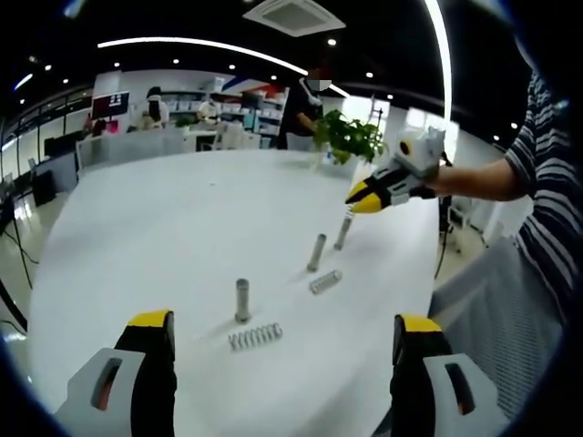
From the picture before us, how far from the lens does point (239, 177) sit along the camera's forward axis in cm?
62.6

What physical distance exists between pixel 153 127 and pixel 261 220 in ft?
7.734

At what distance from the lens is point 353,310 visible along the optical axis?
0.218 meters

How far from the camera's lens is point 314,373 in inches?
5.61

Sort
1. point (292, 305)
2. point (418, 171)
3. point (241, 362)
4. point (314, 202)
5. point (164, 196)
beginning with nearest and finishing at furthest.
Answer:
point (241, 362)
point (292, 305)
point (418, 171)
point (164, 196)
point (314, 202)

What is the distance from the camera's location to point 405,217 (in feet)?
1.882

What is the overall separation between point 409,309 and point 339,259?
0.146m

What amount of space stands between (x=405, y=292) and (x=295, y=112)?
1.519 m

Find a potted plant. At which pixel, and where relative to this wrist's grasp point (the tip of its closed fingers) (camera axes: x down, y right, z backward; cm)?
(351, 137), offset (-47.5, 28.7, -68.3)

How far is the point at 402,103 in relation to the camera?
11.170 ft

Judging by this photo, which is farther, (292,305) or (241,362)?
(292,305)

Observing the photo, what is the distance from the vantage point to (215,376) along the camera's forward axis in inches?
4.87

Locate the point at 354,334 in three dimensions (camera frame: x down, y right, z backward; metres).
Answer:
(0.124, 0.075, -0.187)

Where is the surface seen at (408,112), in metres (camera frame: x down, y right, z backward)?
(-2.756, 2.893, -3.399)

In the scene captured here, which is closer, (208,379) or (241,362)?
(208,379)

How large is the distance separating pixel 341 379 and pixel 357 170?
119.2 centimetres

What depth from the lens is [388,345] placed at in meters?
0.172

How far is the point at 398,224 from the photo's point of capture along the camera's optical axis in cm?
49.7
